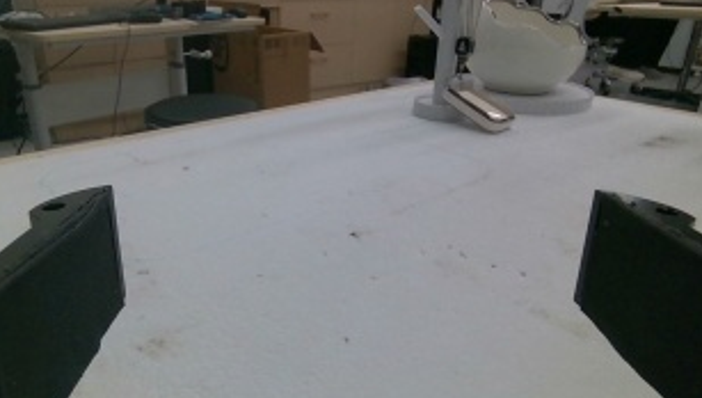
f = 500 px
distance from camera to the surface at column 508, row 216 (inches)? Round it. 13 in.
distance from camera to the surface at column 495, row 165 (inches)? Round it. 16 in.
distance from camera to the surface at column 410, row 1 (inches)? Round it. 135 in.
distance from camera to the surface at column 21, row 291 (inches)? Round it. 2 in.
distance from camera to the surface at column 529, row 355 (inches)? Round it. 8 in.
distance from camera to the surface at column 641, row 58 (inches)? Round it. 150 in.
